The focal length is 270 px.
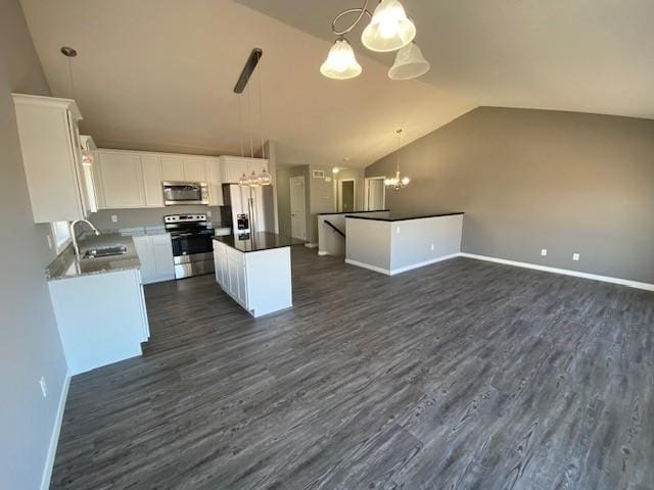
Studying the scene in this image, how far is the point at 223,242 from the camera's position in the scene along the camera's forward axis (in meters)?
3.95

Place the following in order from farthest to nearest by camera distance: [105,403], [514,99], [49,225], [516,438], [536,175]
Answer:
[536,175]
[514,99]
[49,225]
[105,403]
[516,438]

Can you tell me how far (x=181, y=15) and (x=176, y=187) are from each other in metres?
2.93

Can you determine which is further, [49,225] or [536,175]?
[536,175]

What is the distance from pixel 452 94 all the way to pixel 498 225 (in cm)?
296

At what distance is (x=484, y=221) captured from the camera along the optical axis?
20.5 feet

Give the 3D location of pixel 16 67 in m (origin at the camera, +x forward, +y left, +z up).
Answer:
(2.12, 2.43, 1.39)

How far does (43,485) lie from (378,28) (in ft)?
9.55

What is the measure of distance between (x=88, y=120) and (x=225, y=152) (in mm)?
2306

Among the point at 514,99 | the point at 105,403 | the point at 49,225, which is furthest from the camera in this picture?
the point at 514,99

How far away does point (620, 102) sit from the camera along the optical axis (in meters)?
3.47

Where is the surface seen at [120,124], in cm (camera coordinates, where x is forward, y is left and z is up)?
(429, 329, 192)

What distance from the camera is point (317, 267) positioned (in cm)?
582

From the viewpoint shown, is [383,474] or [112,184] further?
[112,184]

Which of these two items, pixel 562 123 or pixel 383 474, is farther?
pixel 562 123

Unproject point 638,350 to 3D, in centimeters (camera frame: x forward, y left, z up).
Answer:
(270, -311, -106)

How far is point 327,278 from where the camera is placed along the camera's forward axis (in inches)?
202

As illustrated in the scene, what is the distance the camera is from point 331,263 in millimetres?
6133

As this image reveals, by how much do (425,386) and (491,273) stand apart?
394 centimetres

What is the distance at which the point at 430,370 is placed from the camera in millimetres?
2457

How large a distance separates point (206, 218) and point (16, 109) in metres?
3.72

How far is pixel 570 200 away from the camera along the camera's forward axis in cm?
503

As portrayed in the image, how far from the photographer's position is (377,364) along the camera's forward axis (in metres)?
2.54
